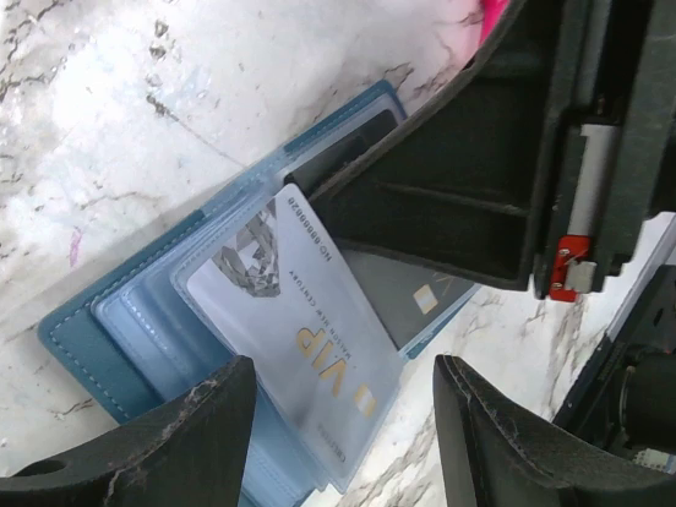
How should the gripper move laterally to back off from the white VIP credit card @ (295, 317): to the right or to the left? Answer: Right
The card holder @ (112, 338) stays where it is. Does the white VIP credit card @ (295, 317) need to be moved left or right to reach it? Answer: Left
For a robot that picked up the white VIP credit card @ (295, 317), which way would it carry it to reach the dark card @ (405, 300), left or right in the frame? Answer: Right
